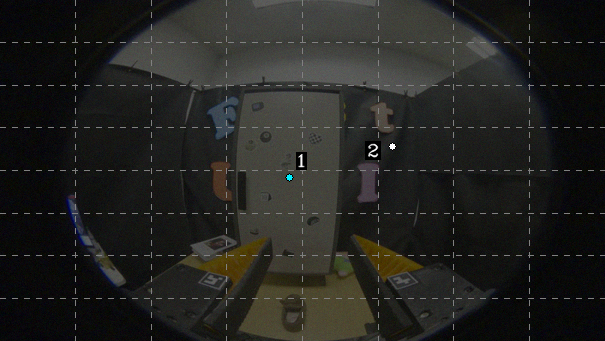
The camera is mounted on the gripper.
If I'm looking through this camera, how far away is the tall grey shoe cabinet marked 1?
Approximately 23.0 inches
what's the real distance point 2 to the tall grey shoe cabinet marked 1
Approximately 38.6 inches
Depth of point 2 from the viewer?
Approximately 45.7 inches
